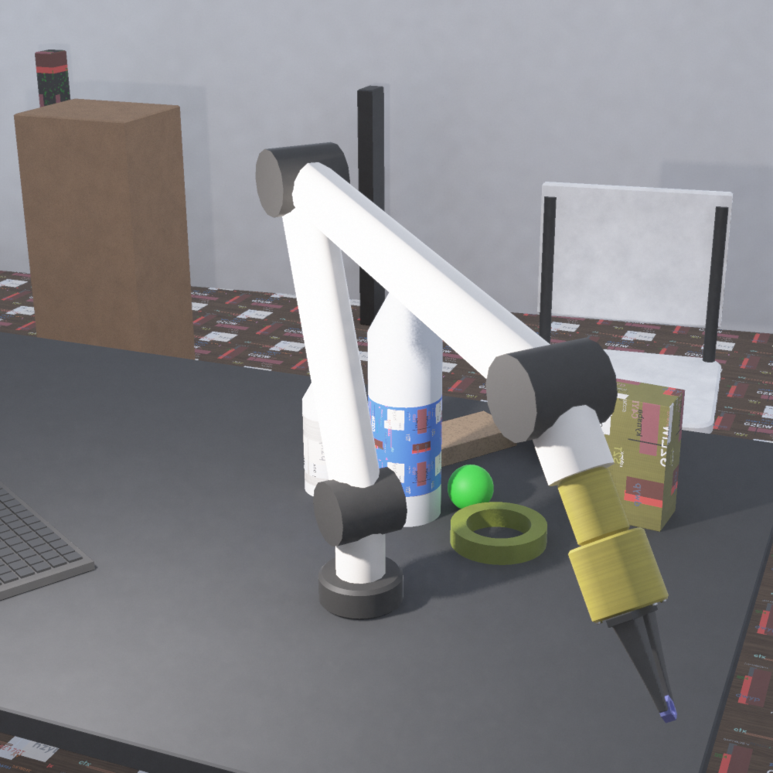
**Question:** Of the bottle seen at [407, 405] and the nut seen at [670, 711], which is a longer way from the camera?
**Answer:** bottle

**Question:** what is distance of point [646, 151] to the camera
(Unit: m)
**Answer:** 4.53

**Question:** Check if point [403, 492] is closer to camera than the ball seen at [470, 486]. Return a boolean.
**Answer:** true

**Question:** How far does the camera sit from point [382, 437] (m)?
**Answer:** 1.56

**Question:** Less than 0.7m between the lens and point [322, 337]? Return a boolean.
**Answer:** false

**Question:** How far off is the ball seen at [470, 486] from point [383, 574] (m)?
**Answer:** 0.23

